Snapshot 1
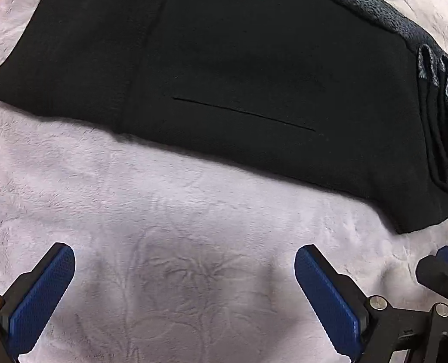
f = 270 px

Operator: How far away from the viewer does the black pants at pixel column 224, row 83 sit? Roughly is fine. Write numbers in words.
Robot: eighteen centimetres
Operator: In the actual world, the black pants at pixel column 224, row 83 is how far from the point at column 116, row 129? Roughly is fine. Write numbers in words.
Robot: eight centimetres
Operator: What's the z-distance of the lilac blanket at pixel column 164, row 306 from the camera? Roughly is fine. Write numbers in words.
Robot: fifteen centimetres
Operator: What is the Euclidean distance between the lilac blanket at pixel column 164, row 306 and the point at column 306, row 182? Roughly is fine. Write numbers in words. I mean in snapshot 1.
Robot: thirteen centimetres
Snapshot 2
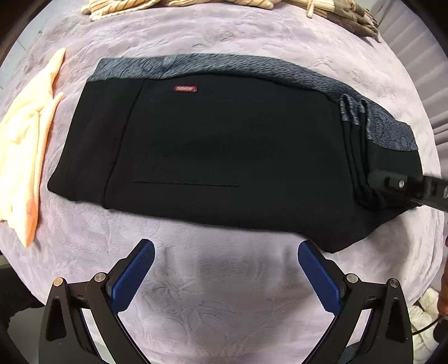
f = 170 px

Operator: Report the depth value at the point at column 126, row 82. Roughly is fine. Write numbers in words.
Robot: eighteen centimetres
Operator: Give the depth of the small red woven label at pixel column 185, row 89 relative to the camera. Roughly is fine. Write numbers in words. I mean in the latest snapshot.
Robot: seventeen centimetres
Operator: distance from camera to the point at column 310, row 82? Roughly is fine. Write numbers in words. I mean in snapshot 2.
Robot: nineteen centimetres
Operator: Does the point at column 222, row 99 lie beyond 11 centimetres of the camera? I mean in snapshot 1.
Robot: yes
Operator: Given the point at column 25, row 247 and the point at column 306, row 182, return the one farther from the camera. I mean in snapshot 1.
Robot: the point at column 306, row 182
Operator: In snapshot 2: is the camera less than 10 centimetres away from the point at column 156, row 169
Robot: no
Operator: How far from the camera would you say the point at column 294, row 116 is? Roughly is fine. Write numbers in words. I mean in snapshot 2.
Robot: eighteen centimetres
